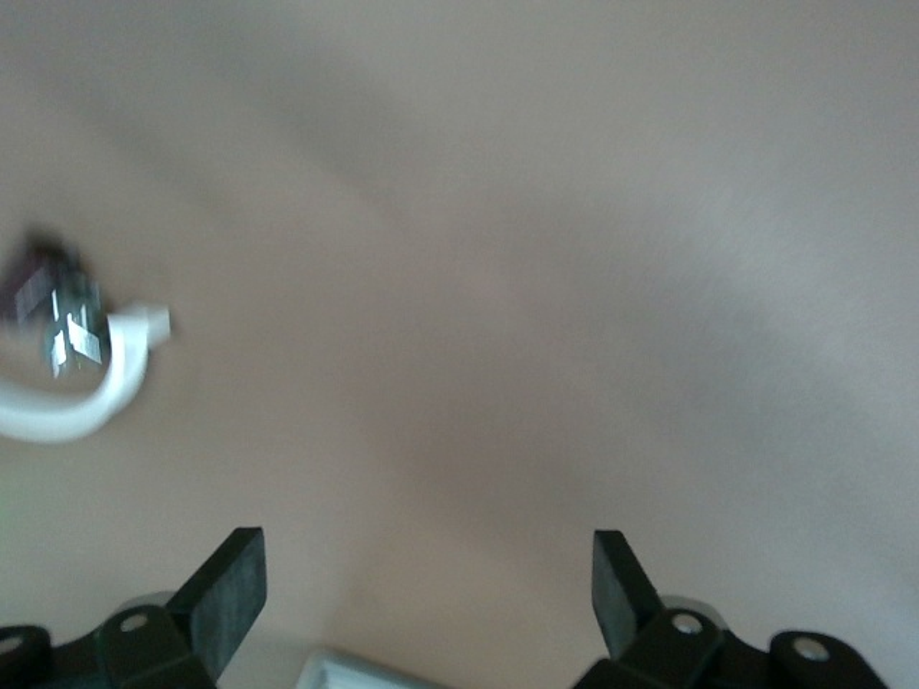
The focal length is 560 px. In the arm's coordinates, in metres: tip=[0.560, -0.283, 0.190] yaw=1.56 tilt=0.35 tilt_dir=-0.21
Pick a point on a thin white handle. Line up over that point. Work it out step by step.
Thin white handle: at (36, 416)
Going straight down, the gripper lands at: (467, 319)
Error right in the picture ≈ -0.297 m
Error up in the picture ≈ -0.068 m
Picture right, in the arm's axes = (cos(yaw), sin(yaw)) = (cos(1.56), sin(1.56)) = (0.011, 1.000)
Picture up, in the arm's axes = (-sin(yaw), cos(yaw)) = (-1.000, 0.011)
Move = error right × picture right + error up × picture up = -0.297 × (0.011, 1.000) + (-0.068) × (-1.000, 0.011) = (0.065, -0.298) m
Goal = tip + move = (0.560, -0.283) + (0.065, -0.298) = (0.625, -0.581) m
Length of the move = √(0.065² + (-0.298)²) = 0.305 m
Lined up before moving (within 0.02 m)? 0.305 ≥ 0.02, so no
